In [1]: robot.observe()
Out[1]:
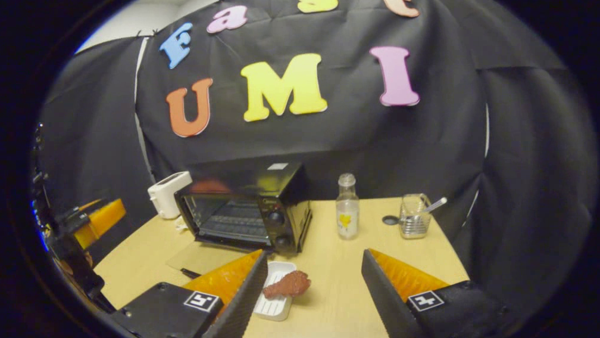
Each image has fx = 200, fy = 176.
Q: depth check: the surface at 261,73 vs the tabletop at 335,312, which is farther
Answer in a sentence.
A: The surface at 261,73 is further away.
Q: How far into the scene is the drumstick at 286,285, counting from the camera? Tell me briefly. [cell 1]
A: 26.2 cm.
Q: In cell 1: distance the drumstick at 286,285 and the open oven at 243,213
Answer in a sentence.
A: The distance is about 40.6 cm.
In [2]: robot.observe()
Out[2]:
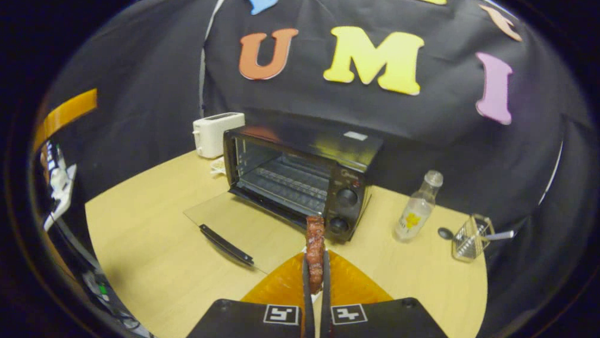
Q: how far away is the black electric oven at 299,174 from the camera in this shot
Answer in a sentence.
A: I'd say 57.4 cm.
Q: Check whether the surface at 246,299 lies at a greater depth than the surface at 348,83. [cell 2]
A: No.
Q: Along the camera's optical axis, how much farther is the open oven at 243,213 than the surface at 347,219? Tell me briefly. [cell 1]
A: By about 16.4 cm.
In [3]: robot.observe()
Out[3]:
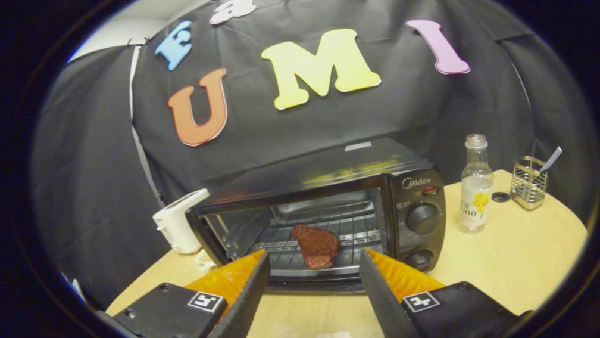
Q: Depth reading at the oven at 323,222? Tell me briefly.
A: Depth: 40.7 cm.
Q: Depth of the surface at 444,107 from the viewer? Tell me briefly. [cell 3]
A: Roughly 46.1 cm.
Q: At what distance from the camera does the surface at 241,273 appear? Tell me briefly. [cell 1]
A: 10.0 cm.
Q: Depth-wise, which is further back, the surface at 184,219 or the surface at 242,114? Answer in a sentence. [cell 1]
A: The surface at 242,114 is deeper.
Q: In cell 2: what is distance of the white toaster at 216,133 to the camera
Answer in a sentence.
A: I'd estimate 70.0 cm.
